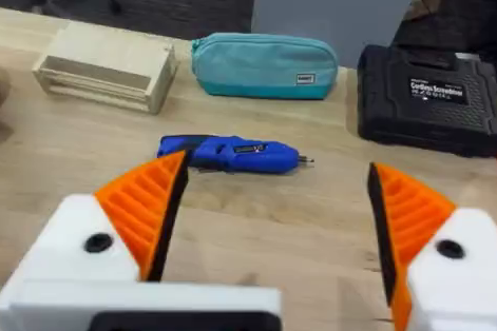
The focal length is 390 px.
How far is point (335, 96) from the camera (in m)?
0.667
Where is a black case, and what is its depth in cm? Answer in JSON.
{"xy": [429, 98], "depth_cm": 59.8}
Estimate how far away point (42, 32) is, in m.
0.692
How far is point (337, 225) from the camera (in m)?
0.549
